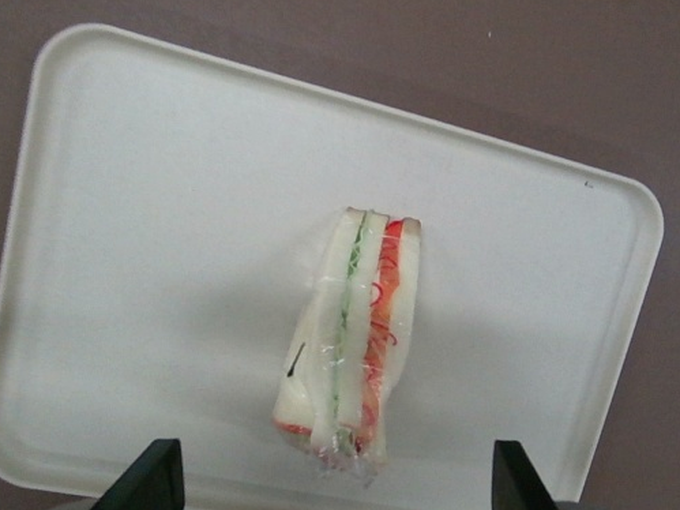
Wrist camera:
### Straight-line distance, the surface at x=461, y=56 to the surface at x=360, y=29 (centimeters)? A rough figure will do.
About 6 cm.

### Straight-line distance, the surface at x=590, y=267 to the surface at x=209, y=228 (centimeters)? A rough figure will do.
About 24 cm.

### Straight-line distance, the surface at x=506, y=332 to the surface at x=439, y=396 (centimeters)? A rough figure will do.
About 6 cm.

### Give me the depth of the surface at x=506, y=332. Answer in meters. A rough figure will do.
About 0.33 m from the camera.

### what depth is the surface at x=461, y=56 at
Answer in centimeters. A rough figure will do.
That's 31 cm.

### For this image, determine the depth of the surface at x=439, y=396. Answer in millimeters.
The camera is 334 mm from the surface at x=439, y=396.

